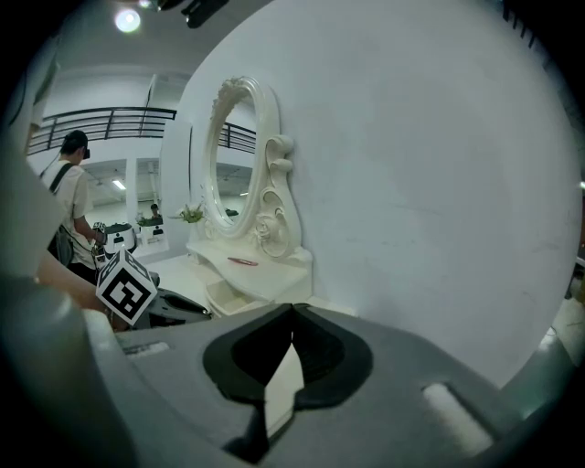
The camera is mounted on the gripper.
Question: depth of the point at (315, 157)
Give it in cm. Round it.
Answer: About 29 cm from the camera.

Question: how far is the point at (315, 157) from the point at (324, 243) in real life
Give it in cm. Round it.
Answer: About 20 cm.

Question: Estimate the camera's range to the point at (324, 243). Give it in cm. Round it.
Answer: That's 32 cm.

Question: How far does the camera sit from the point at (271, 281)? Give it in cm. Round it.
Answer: I'd estimate 28 cm.

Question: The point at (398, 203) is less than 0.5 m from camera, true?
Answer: yes

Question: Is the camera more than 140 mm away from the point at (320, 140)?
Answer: yes

